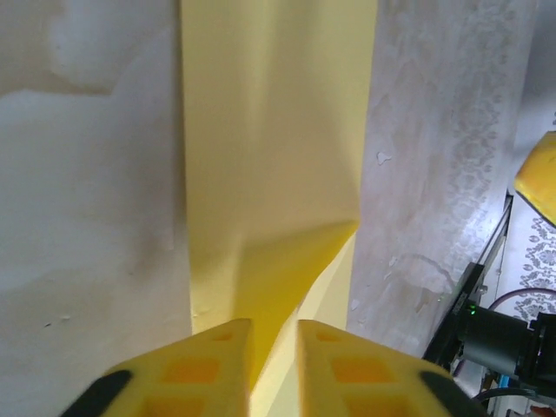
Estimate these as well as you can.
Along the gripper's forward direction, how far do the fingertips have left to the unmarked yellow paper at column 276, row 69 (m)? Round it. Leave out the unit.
0.05
